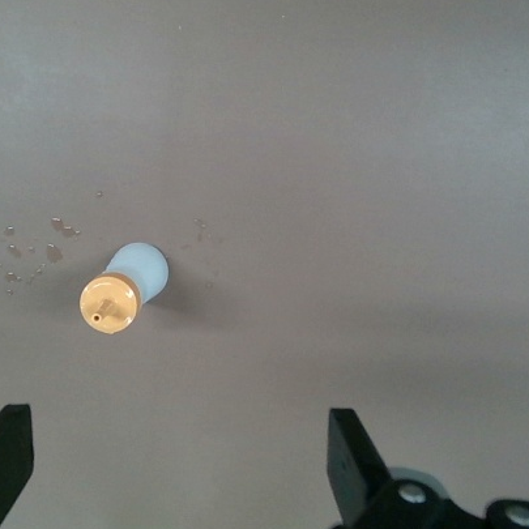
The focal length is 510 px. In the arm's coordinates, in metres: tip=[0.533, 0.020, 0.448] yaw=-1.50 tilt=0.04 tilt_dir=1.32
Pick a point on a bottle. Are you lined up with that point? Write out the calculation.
Bottle: at (124, 289)
Going straight down, the gripper lands at: (220, 245)
Offset right in the image ≈ -0.082 m
Offset up in the image ≈ -0.018 m
Image right, in the arm's axes = (cos(yaw), sin(yaw)) = (cos(-1.50), sin(-1.50)) = (0.071, -0.997)
Image up, in the arm's axes = (-sin(yaw), cos(yaw)) = (0.997, 0.071)
Move = offset right × image right + offset up × image up = -0.082 × (0.071, -0.997) + (-0.018) × (0.997, 0.071) = (-0.024, 0.080) m
New position = tip + move = (0.533, 0.020) + (-0.024, 0.080) = (0.509, 0.100) m
Length of the move = √((-0.024)² + 0.080²) = 0.084 m
Lined up (within 0.02 m)? 0.084 ≥ 0.02, so no
